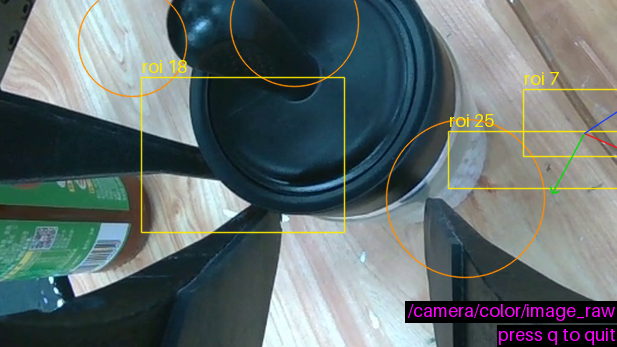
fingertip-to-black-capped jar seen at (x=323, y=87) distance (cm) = 5.0
